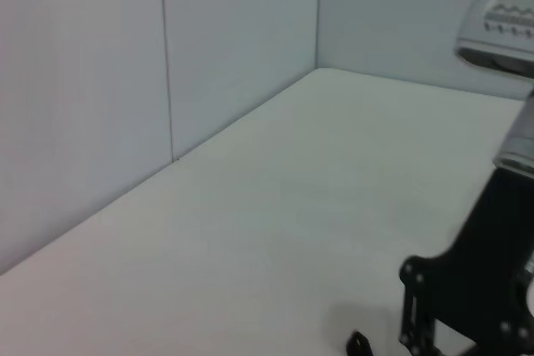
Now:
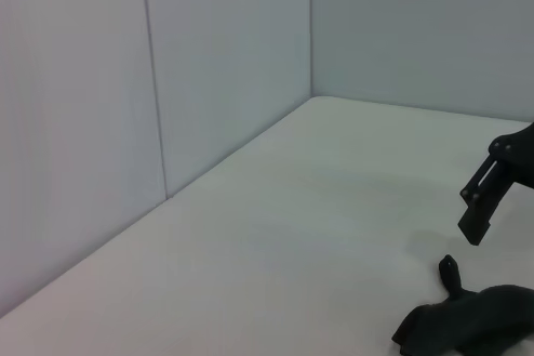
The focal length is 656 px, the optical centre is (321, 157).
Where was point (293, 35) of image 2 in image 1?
[300, 5]
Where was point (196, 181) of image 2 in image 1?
[200, 146]
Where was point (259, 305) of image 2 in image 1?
[265, 267]
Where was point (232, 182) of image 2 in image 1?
[237, 148]
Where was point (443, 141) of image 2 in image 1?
[446, 117]
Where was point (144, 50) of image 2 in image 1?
[156, 11]
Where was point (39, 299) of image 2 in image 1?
[47, 253]
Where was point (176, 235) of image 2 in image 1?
[182, 197]
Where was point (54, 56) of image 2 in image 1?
[69, 12]
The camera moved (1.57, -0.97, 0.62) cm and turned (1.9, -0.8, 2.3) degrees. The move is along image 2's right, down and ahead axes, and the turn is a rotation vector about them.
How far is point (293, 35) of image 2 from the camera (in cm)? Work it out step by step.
In image 1: (300, 5)
Lens distortion: small
Corrected for the turn = (300, 5) rotated by (-1.9, 0.8, -2.3) degrees = (304, 29)
Shift in x = 304 - 293 = 11 px
Pixels from centre = 304 - 321 = -17 px
Depth = (focal length · move right - pixels from centre · move ahead) / shift = (656 · 1.57 - (-17) · 0.62) / 11 = (1029.92 - (-10.54)) / 11 = 1040.46 / 11 = 94.6 cm
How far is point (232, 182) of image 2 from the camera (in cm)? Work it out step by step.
In image 1: (237, 148)
Lens distortion: small
Corrected for the turn = (237, 148) rotated by (-1.9, 0.8, -2.3) degrees = (246, 173)
Shift in x = 246 - 232 = 14 px
Pixels from centre = 246 - 321 = -75 px
Depth = (focal length · move right - pixels from centre · move ahead) / shift = (656 · 1.57 - (-75) · 0.62) / 14 = (1029.92 - (-46.5)) / 14 = 1076.42 / 14 = 76.9 cm
